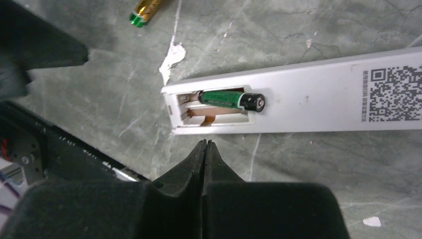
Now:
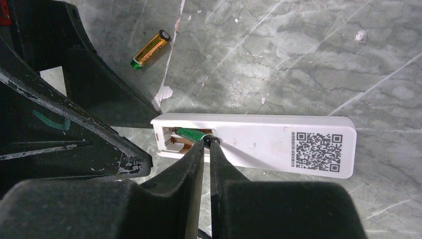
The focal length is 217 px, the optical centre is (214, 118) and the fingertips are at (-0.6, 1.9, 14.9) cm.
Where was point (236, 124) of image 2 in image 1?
[280, 74]
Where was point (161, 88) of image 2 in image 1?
[171, 50]
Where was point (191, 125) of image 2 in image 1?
[216, 84]
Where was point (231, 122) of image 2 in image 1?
[274, 72]
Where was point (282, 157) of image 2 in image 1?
[349, 109]
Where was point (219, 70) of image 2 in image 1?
[247, 11]
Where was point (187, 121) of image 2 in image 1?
[212, 81]
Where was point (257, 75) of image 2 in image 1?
[300, 8]
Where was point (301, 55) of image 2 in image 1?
out of view
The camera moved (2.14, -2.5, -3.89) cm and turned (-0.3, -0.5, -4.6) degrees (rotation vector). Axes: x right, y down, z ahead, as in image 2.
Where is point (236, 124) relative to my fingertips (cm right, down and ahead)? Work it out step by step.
Same point in image 1: (280, 74)
Lens distortion: small
Corrected for the turn = (280, 74) rotated by (0.3, 0.5, 4.6) degrees = (286, 78)
Disparity in x = 286 - 236 = 50 px
Pixels from centre = 286 - 214 = 72 px
Depth = (focal length × move right - pixels from centre × move ahead) / disparity = (217 × 2.14 - 72 × (-3.89)) / 50 = (464.38 - (-280.08)) / 50 = 744.46 / 50 = 14.9 cm
Right of the camera = (x - centre x) × depth / focal length = (236 - 214) × 14.9 / 217 = 1.5 cm
Down from the camera = (y - centre y) × depth / focal length = (124 - 118) × 14.9 / 217 = 0.4 cm
Offset = (right, down, depth) - fingertips = (1.5, 0.4, 14.9) - (-0.6, 1.9, 14.9) = (2.1, -1.5, 0.0) cm
If I closed now, would that point be between the fingertips? maybe
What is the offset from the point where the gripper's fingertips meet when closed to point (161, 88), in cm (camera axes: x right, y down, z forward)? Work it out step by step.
Same point in image 1: (171, 50)
Lens distortion: small
Corrected for the turn = (171, 50) rotated by (0.3, 0.5, 4.6) degrees = (179, 46)
Disparity in y = 46 - 88 = -42 px
Pixels from centre = 46 - 118 = -72 px
Depth = (focal length × move down - pixels from centre × move ahead) / disparity = (217 × (-2.5) - (-72) × (-3.89)) / (-42) = (-542.5 - 280.08) / (-42) = -822.58 / (-42) = 19.6 cm
Right of the camera = (x - centre x) × depth / focal length = (161 - 214) × 19.6 / 217 = -4.8 cm
Down from the camera = (y - centre y) × depth / focal length = (88 - 118) × 19.6 / 217 = -2.7 cm
Offset = (right, down, depth) - fingertips = (-4.8, -2.7, 19.6) - (-0.6, 1.9, 14.9) = (-4.2, -4.6, 4.7) cm
If I closed now, would that point be between the fingertips? no
